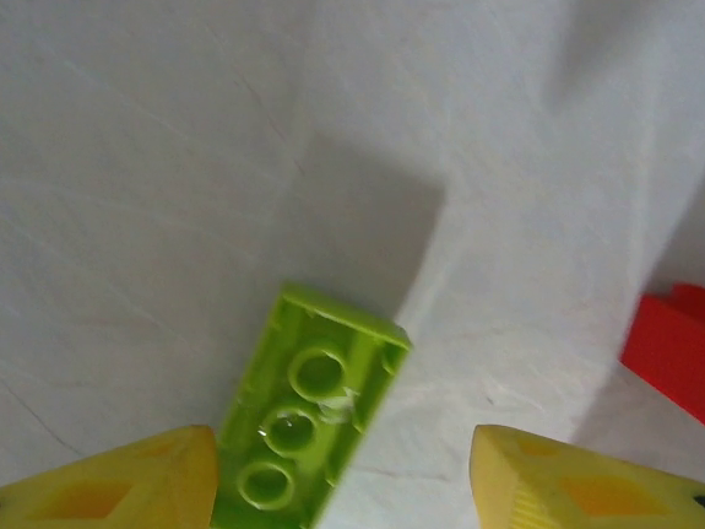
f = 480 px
dist pixel (182,144) to the pale table at (137,158): 0.010 metres
pixel (412,383)–the red brick at (689,355) distance: 0.061 metres
depth to the red brick at (689,355): 0.104 metres
line length the lime green plastic brick at (309,447) to pixel (433,235): 0.058 metres
true distance pixel (543,71) to pixel (405,243): 0.048 metres
the pale table at (137,158) range from camera: 0.104 metres
